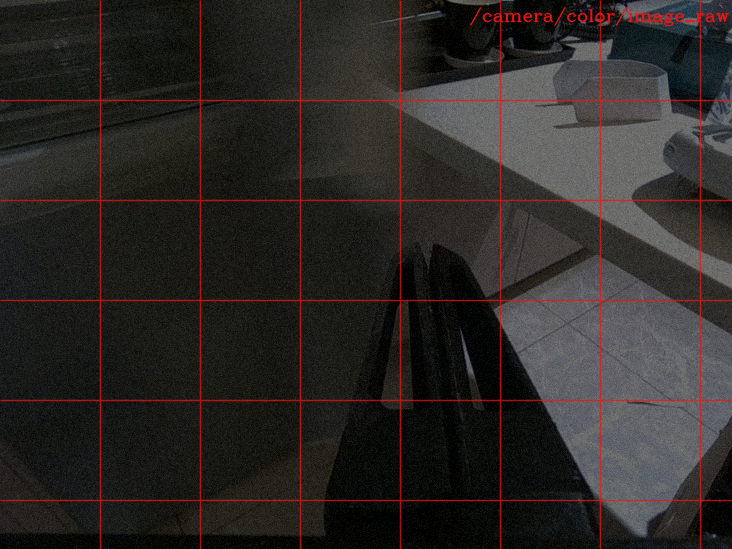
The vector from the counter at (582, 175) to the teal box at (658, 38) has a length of 38 centimeters.
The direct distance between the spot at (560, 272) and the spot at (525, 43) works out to 104 centimeters.
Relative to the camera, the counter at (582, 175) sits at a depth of 59 centimeters.
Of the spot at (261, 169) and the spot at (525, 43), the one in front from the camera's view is the spot at (261, 169).
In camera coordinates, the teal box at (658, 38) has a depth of 77 centimeters.
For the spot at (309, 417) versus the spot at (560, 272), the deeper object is the spot at (560, 272).
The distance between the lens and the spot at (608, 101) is 69 centimeters.
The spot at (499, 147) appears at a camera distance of 65 centimeters.
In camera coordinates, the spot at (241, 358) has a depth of 98 centimeters.
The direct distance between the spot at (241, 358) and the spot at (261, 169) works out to 39 centimeters.
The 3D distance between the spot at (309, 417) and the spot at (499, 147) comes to 86 centimeters.
